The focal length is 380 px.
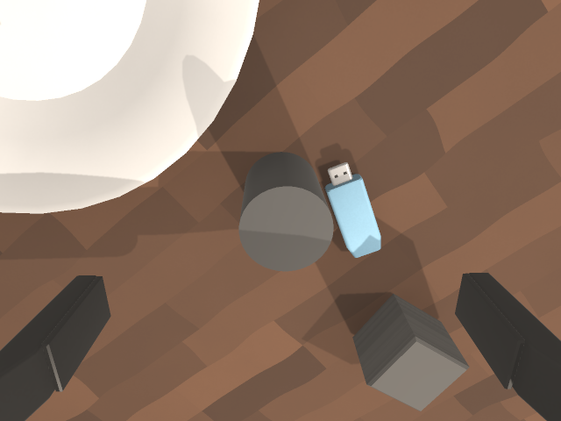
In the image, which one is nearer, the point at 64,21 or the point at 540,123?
the point at 64,21

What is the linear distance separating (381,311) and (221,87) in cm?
12.2

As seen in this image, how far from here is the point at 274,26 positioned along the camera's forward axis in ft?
0.434

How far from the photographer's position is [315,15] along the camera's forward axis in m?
0.131

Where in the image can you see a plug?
(352, 210)

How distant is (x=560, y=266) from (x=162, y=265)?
0.180 m

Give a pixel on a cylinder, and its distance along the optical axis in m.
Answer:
[284,213], 0.118 m

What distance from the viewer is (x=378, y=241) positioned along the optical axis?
160mm

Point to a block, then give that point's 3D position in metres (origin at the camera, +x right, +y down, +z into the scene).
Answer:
[408,353], at (0.051, 0.057, 0.154)

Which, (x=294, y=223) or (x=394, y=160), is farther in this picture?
(x=394, y=160)

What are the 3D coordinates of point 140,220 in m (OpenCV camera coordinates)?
(-0.058, 0.004, 0.160)

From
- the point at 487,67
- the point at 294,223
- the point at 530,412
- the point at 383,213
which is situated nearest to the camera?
the point at 294,223

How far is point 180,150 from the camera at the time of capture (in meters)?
0.127

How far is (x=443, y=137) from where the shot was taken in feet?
0.492

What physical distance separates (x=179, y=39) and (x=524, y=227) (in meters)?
0.158

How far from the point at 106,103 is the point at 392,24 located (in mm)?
103

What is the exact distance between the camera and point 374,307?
0.182 metres

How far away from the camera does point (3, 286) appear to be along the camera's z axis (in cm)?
17.0

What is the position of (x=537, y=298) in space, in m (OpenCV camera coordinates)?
(0.122, 0.042, 0.183)

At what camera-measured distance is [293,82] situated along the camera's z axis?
0.140 metres
